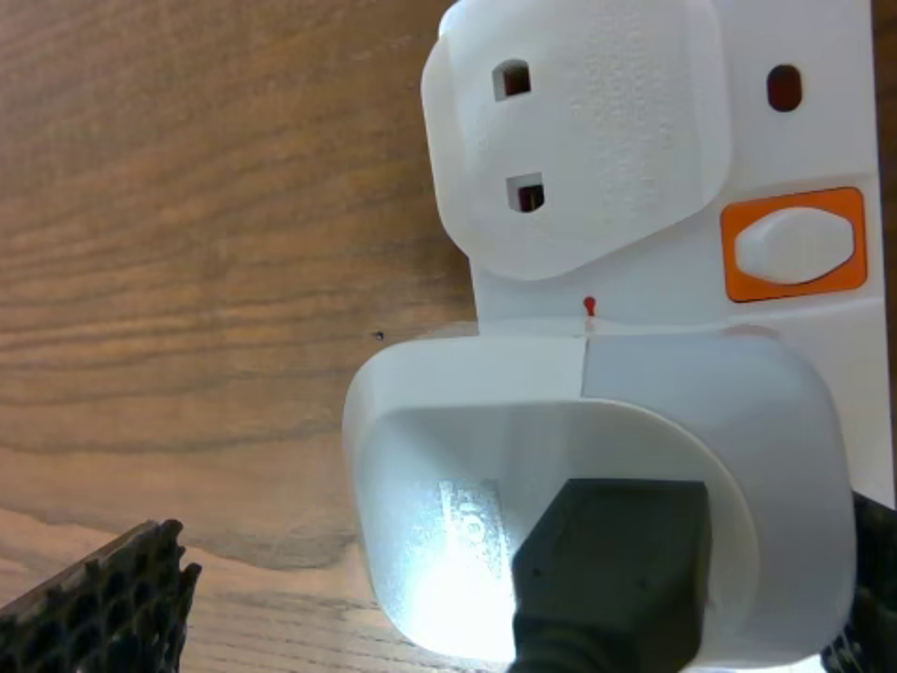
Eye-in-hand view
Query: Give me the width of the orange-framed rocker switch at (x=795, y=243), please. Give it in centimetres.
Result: about 2.1 cm
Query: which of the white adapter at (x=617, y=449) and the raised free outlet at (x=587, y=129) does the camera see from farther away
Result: the raised free outlet
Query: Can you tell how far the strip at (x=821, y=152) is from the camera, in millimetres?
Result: about 89 mm
